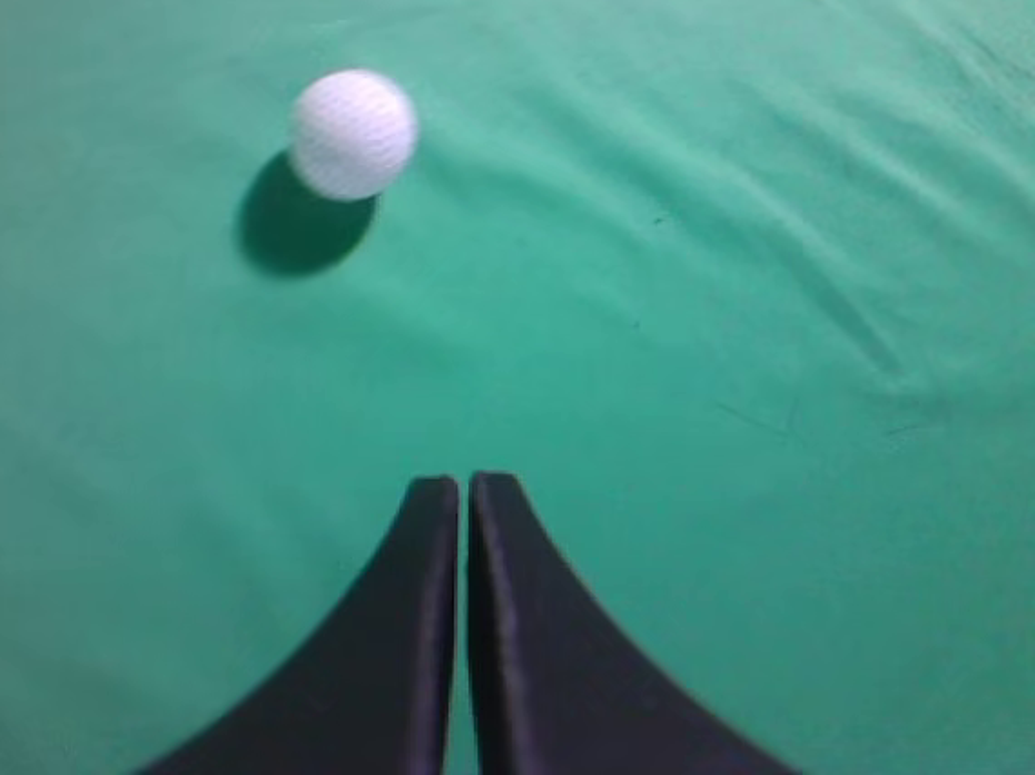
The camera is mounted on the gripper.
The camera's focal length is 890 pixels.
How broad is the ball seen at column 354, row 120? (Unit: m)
Looks like 0.039 metres.
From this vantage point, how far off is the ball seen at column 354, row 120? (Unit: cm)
Somewhere near 27.3 centimetres.
